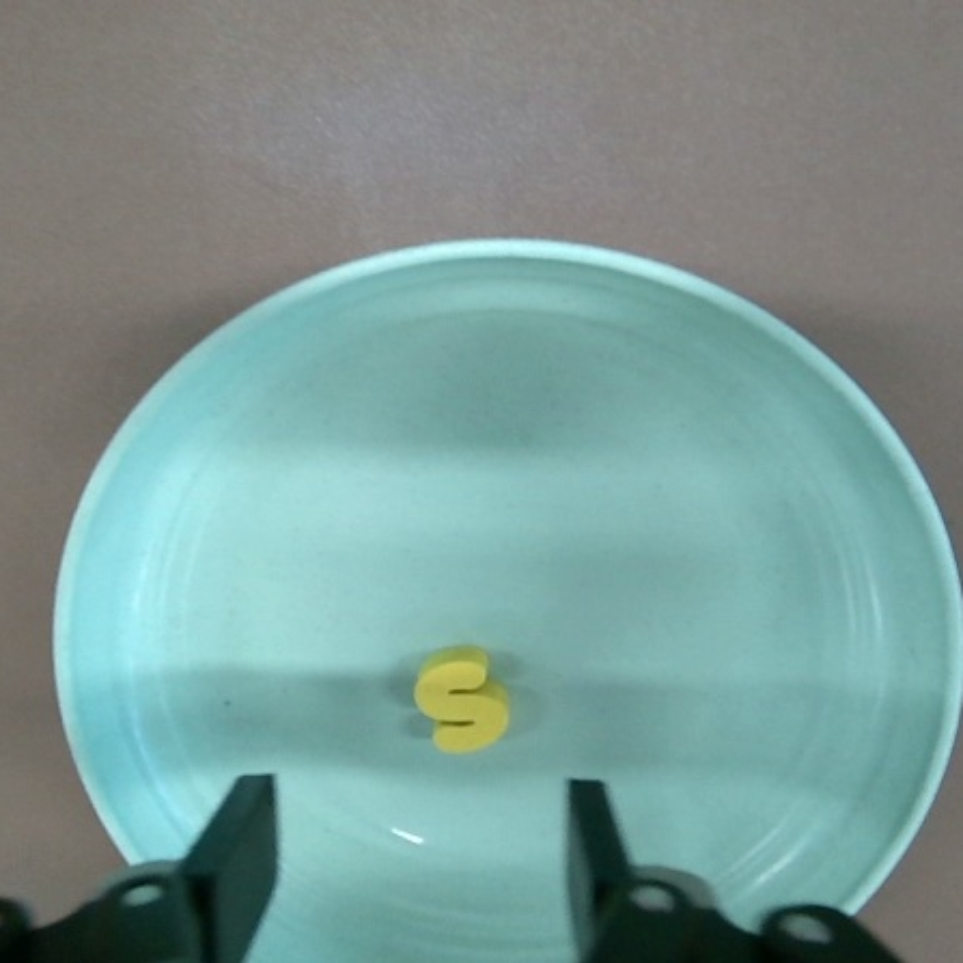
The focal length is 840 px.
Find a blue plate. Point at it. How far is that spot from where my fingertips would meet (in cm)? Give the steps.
Where the fingertips would meet: at (426, 823), depth ≈ 16.4 cm
Blue plate: at (559, 457), depth ≈ 18.7 cm
Forward = object depth - fingertip depth = 18.7 - 16.4 = 2.3 cm
Right of the fingertips ≈ 2.8 cm
Down from the fingertips ≈ -7.4 cm
Straight-line distance = √(forward² + right² + down²) = √(2.3² + 2.8² + (-7.4)²) = 8.2 cm
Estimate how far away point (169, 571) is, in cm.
19.2
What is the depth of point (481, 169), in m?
0.17
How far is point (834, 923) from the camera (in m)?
0.10
